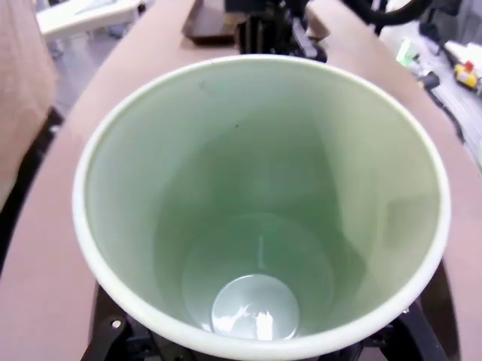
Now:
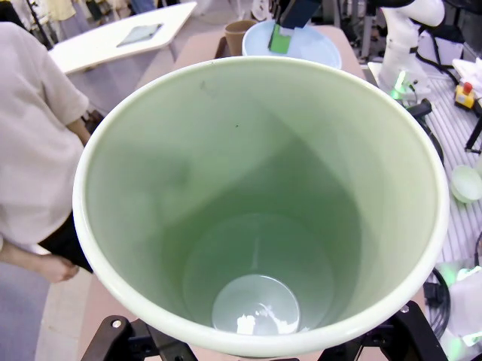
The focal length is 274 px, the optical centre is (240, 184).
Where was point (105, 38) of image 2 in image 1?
[65, 10]
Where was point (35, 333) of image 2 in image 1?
out of view
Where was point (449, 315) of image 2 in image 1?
out of view
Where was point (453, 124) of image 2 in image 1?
[459, 101]
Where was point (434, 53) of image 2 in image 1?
hidden
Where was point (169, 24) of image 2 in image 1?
out of view
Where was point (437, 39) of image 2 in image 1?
hidden
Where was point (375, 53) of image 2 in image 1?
hidden
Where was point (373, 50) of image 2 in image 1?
hidden
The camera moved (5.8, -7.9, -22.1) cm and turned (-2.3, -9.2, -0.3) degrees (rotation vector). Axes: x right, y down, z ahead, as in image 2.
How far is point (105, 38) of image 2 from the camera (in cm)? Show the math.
In image 1: (65, 10)
Lens distortion: too large to triangulate
Depth ≈ 125.1 cm
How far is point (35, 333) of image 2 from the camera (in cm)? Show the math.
In image 1: out of view, so can't triangulate
Depth ≈ 117.6 cm
